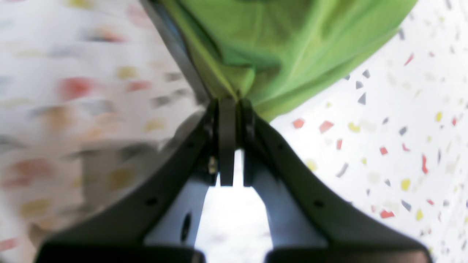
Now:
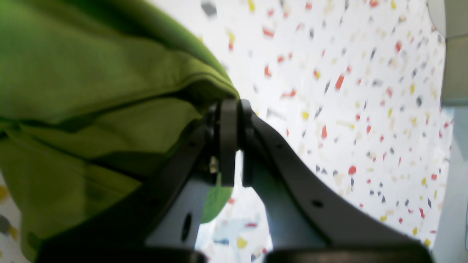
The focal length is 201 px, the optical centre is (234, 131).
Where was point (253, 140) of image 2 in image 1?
on the gripper
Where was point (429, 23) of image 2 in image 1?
out of view
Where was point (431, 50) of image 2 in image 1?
out of view
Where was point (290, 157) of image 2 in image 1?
on the gripper
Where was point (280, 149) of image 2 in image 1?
on the gripper
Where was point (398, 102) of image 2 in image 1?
out of view
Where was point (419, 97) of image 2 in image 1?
out of view
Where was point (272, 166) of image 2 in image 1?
on the gripper
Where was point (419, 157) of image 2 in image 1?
out of view
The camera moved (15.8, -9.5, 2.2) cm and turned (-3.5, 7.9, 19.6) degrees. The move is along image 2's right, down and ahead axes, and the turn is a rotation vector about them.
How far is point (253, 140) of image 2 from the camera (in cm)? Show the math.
Same point in image 1: it moves with the camera, so can't triangulate
Depth ≈ 8.9 cm
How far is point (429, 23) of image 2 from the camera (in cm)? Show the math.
Same point in image 1: out of view, so can't triangulate
Depth ≈ 28.0 cm
